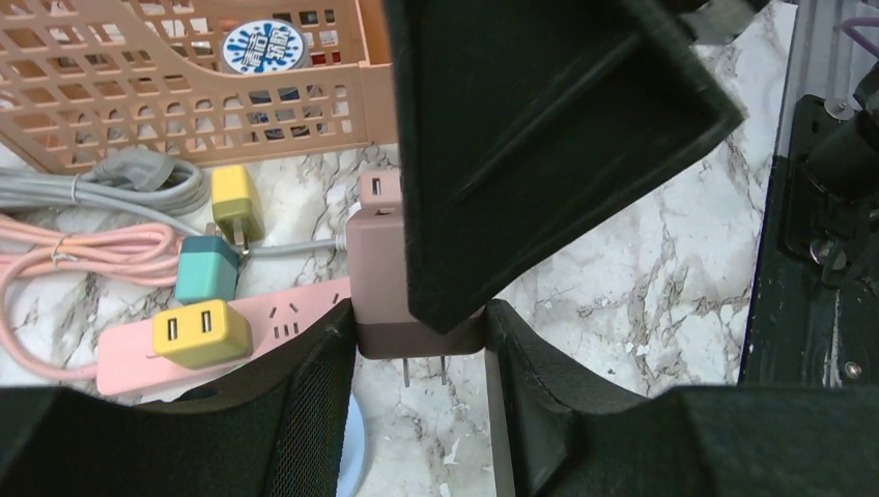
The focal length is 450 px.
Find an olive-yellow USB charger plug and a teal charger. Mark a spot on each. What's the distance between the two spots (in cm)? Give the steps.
Olive-yellow USB charger plug: pixel (202, 339), depth: about 24.4 cm
Teal charger: pixel (208, 263), depth: about 29.7 cm
Offset across the image: about 4.7 cm
Depth offset = 29.7 - 24.4 = 5.3 cm
Total distance = sqrt(offset across the image^2 + depth offset^2) = sqrt(4.7^2 + 5.3^2) = 7.1 cm
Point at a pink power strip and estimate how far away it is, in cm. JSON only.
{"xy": [136, 372], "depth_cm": 27.7}
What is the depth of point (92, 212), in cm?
34.8
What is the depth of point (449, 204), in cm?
10.0
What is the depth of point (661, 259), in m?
0.373
